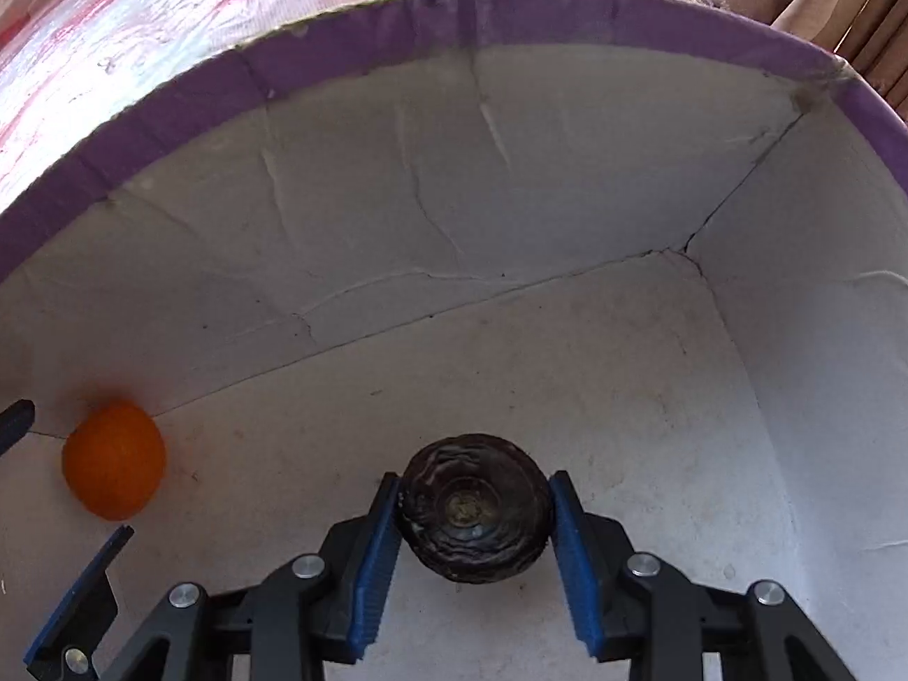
Operator: Moving the center of a region of interest from the dark round fruit near (473, 498) over to the orange near (116, 454), is the horizontal move to the left or right?
A: left
B: right
Robot: A
Operator: Hauling the dark round fruit near (473, 498) over to the orange near (116, 454), which side of the dark round fruit near (473, 498) is the trailing side, left or right?
A: right
B: left
Robot: A
